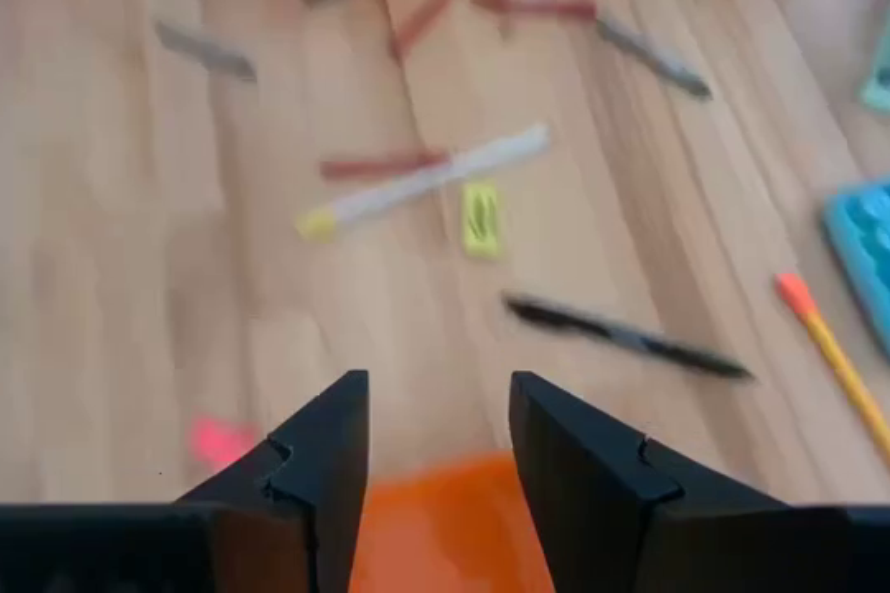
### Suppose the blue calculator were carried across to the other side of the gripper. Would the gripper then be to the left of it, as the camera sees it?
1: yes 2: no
2: no

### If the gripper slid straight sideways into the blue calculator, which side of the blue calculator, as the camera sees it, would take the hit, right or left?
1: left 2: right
1: left

